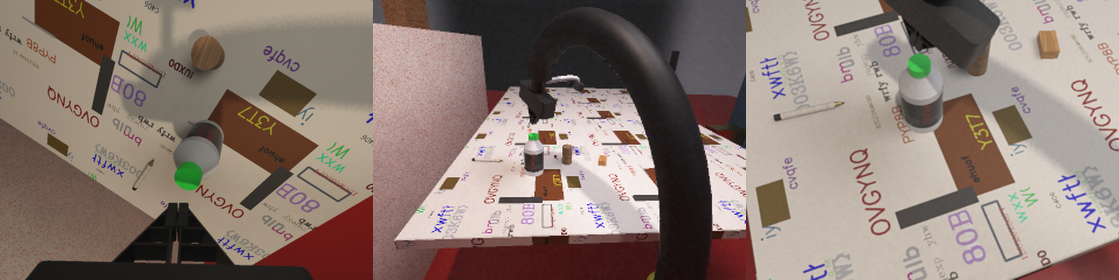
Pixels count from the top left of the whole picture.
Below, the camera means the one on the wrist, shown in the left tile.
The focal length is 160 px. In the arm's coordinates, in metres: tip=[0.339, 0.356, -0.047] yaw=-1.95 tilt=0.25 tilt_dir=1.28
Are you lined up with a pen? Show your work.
Pen: at (143, 175)
Going straight down, the gripper lands at: (190, 181)
Offset right in the image ~ -0.138 m
Offset up in the image ~ -0.102 m (measured parallel to the ground, though from here the point appears above the landing spot)
Image right, in the arm's axes = (cos(yaw), sin(yaw)) = (cos(-1.95), sin(-1.95)) = (-0.370, -0.929)
Image up, in the arm's axes = (-sin(yaw), cos(yaw)) = (0.929, -0.370)
Move = offset right * image right + offset up * image up = -0.138 * (-0.370, -0.929) + (-0.102) * (0.929, -0.370) = (-0.044, 0.166) m
Goal = tip + move = (0.339, 0.356) + (-0.044, 0.166) = (0.295, 0.522) m
Distance to move = sqrt((-0.044)**2 + 0.166**2) = 0.172 m
Lined up (within 0.02 m)? 0.172 >= 0.02, so no
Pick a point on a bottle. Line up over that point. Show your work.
Bottle: at (198, 154)
Going straight down, the gripper lands at: (190, 181)
Offset right in the image ~ 0.004 m
Offset up in the image ~ 0.021 m
Image right, in the arm's axes = (cos(yaw), sin(yaw)) = (cos(-1.95), sin(-1.95)) = (-0.370, -0.929)
Image up, in the arm's axes = (-sin(yaw), cos(yaw)) = (0.929, -0.370)
Move = offset right * image right + offset up * image up = 0.004 * (-0.370, -0.929) + 0.021 * (0.929, -0.370) = (0.018, -0.011) m
Goal = tip + move = (0.339, 0.356) + (0.018, -0.011) = (0.357, 0.345) m
Distance to move = sqrt(0.018**2 + (-0.011)**2) = 0.021 m
Lined up before the move (within 0.02 m)? 0.021 >= 0.02, so no
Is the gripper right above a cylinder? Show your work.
Cylinder: at (207, 53)
Going straight down, the gripper lands at: (190, 181)
Offset right in the image ~ 0.002 m
Offset up in the image ~ 0.129 m
Image right, in the arm's axes = (cos(yaw), sin(yaw)) = (cos(-1.95), sin(-1.95)) = (-0.370, -0.929)
Image up, in the arm's axes = (-sin(yaw), cos(yaw)) = (0.929, -0.370)
Move = offset right * image right + offset up * image up = 0.002 * (-0.370, -0.929) + 0.129 * (0.929, -0.370) = (0.119, -0.050) m
Goal = tip + move = (0.339, 0.356) + (0.119, -0.050) = (0.458, 0.306) m
Distance to move = sqrt(0.119**2 + (-0.050)**2) = 0.129 m
Lined up (within 0.02 m)? 0.129 >= 0.02, so no
